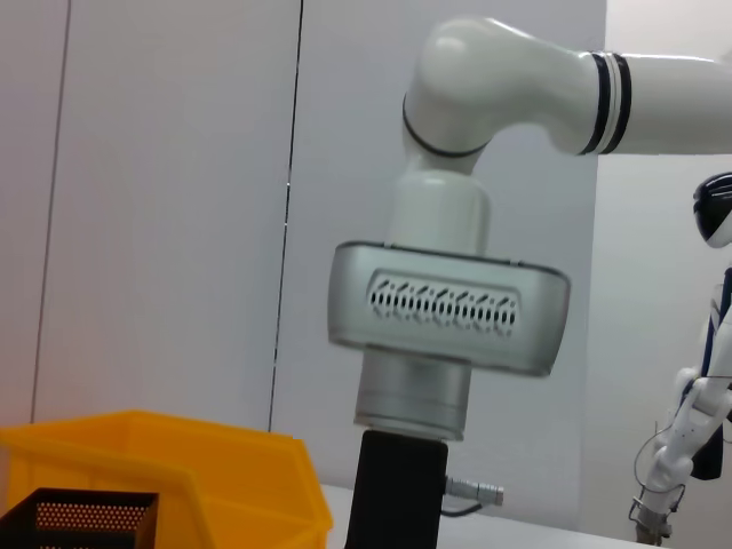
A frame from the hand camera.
The camera sees the yellow trash can at (150, 469) at a depth of 0.455 m.
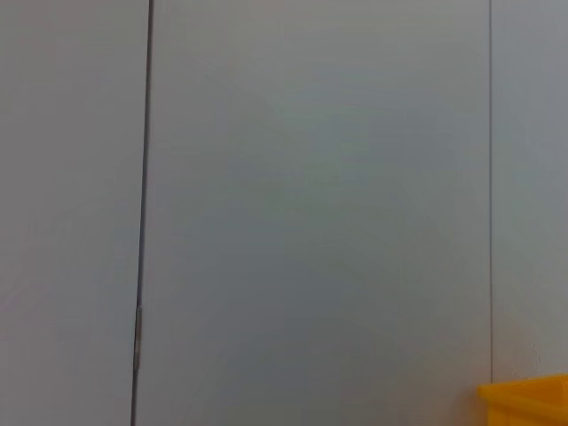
The camera sees the yellow trash can at (523, 404) at a depth of 0.511 m.
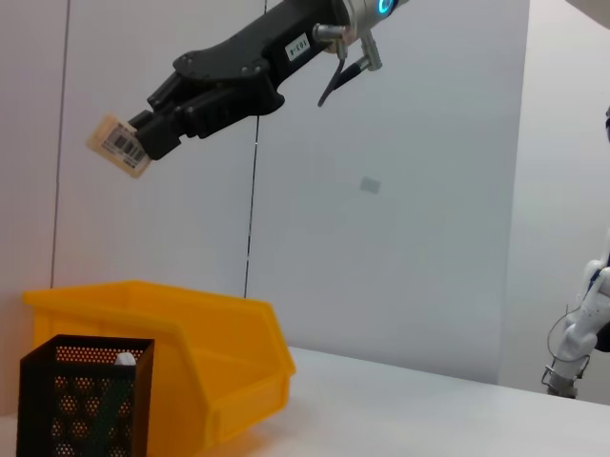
The camera sees the spot at (19, 339) at a depth of 0.561 m.
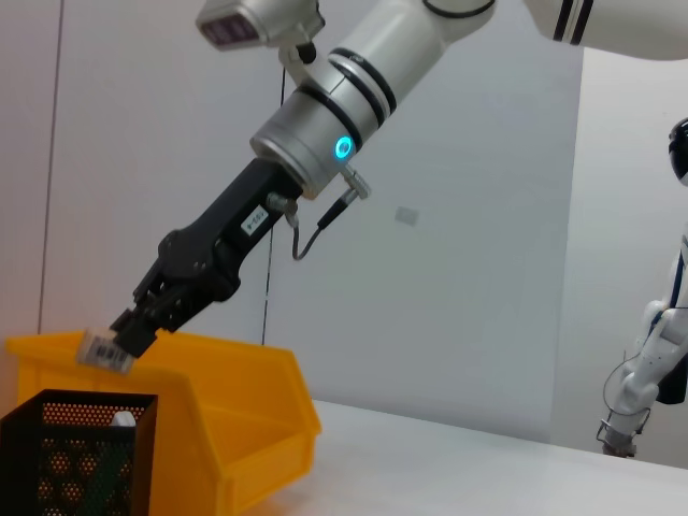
The camera sees the spot at (402, 126) at a depth of 0.876 m.
